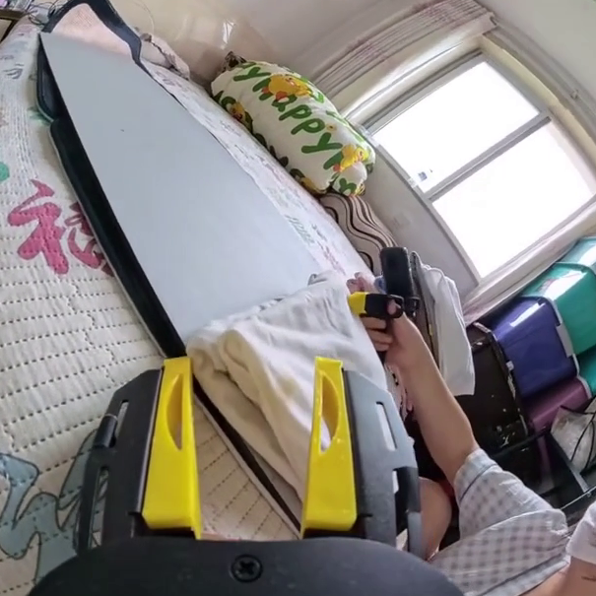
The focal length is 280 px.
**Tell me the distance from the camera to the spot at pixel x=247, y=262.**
34.5 centimetres

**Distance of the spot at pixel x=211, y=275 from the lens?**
26.7 centimetres

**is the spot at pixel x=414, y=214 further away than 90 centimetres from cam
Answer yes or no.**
Yes

